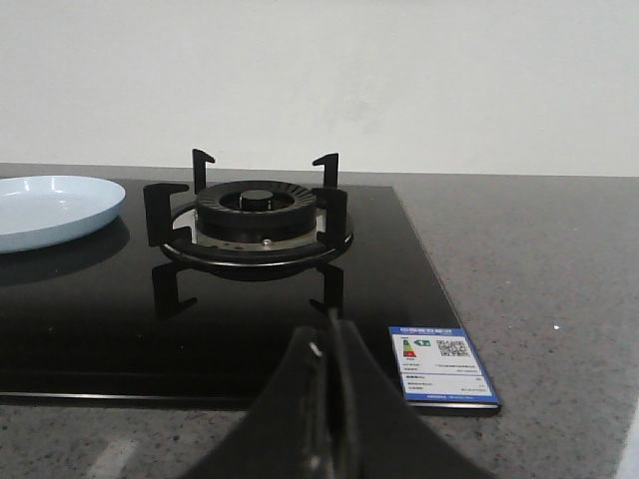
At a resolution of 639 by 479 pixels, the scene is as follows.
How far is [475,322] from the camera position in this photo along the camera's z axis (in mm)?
324

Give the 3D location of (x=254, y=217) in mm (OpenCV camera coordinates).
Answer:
(-51, -9, 401)

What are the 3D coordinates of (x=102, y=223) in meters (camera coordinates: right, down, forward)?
(-0.189, -0.004, 0.436)

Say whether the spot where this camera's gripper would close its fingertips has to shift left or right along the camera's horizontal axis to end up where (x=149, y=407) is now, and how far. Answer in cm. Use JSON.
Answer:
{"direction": "left", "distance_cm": 8.4}

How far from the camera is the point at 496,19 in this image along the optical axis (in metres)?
0.654

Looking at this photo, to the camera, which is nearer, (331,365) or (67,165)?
(331,365)

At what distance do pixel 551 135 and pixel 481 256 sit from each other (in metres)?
0.383

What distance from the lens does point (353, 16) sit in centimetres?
65.4

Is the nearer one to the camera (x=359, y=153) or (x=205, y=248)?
(x=205, y=248)

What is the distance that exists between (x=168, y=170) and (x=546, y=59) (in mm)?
547

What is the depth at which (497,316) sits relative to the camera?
33.1cm

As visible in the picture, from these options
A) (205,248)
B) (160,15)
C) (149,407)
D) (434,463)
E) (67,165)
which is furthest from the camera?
(67,165)

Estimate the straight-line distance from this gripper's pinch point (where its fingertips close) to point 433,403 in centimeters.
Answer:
14.5

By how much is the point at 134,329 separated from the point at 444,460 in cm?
26.8

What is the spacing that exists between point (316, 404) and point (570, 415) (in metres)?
0.214

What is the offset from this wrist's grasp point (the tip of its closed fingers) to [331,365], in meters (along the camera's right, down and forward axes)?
(0.000, -0.006, -0.023)

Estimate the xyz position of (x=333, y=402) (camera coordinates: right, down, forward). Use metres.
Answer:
(0.003, 0.033, 0.092)

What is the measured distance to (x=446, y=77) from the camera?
68.3cm

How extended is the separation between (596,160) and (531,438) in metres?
0.622

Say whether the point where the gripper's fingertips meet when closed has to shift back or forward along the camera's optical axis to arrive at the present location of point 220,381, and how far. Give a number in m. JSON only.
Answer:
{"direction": "forward", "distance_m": 0.138}

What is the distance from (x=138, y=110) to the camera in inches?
27.72

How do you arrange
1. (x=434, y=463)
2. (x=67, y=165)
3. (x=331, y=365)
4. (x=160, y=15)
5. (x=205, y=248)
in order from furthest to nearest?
(x=67, y=165), (x=160, y=15), (x=205, y=248), (x=331, y=365), (x=434, y=463)

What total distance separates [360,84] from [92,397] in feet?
1.819

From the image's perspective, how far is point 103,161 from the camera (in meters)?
0.733

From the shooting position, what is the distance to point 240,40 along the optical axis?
26.27 inches

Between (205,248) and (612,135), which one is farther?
(612,135)

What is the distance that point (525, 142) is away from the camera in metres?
0.718
